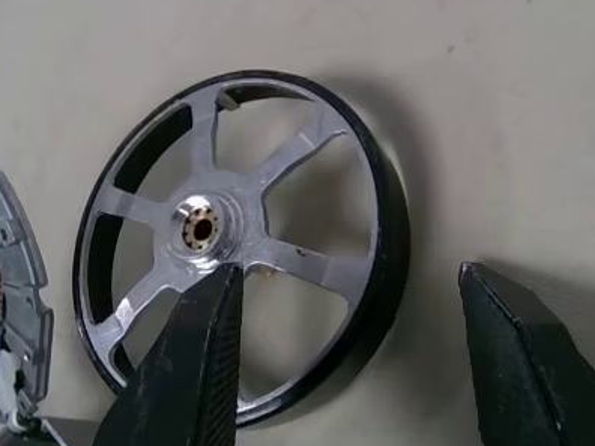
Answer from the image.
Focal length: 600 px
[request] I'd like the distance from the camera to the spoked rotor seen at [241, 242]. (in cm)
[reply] around 12.8 centimeters
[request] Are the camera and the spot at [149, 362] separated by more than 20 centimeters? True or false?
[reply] false
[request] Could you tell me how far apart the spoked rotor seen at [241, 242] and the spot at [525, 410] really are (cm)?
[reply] around 7.0 centimeters
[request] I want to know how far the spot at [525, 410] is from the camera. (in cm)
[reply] around 7.4 centimeters
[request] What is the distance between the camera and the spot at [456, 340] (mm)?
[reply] around 110 millimeters
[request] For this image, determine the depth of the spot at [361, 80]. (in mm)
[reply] around 147 millimeters
